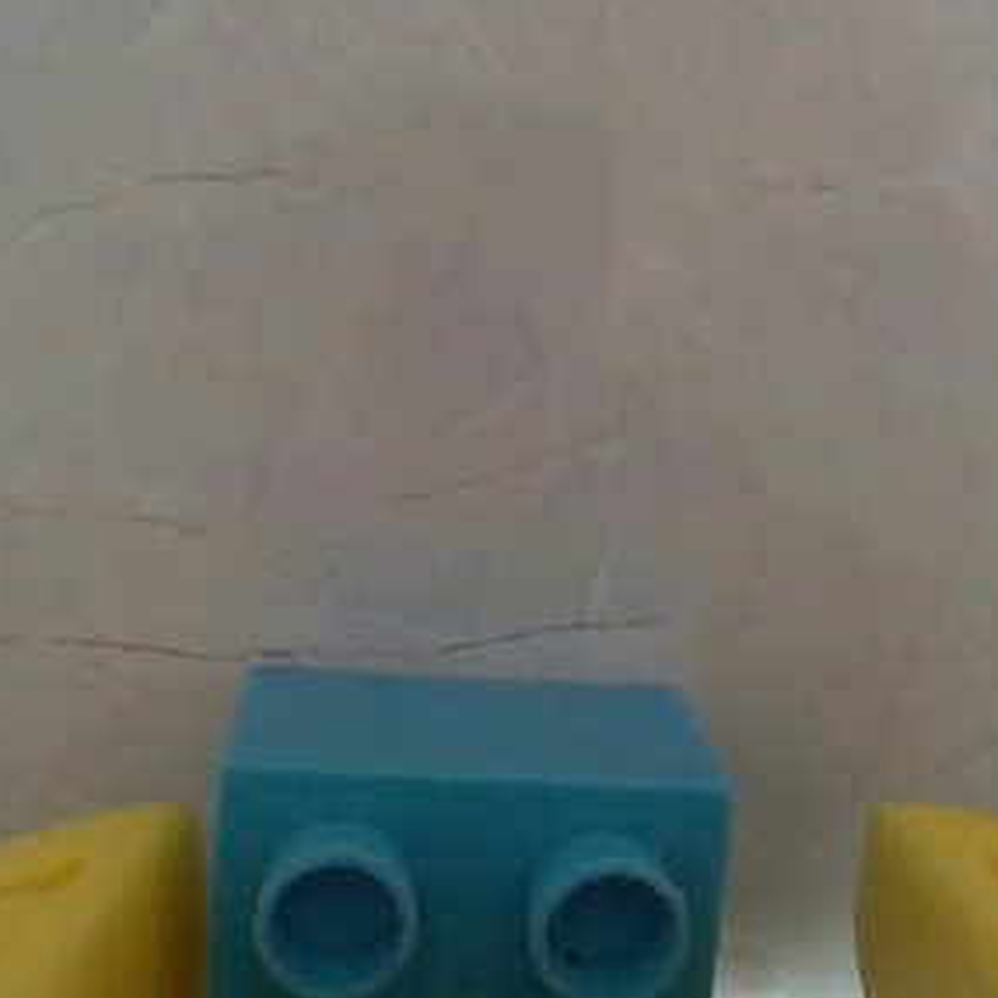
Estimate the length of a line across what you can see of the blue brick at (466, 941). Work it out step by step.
Real size ≈ 3.1 cm
Edges: (208, 927), (715, 955)
Size in pixels = sqrt((715 - 208)^2 + (955 - 927)^2) = 508 px
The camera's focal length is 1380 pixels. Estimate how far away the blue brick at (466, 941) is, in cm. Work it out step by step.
Distance = focal length * real size / size in pixels = 1380 * 3.1 / 508 = 8.4 cm
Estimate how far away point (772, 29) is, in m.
0.100
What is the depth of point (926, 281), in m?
0.102
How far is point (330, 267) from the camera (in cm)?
9.9
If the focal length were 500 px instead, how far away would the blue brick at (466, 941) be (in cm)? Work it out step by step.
Distance = focal length * real size / size in pixels = 500 * 3.1 / 508 = 3.1 cm
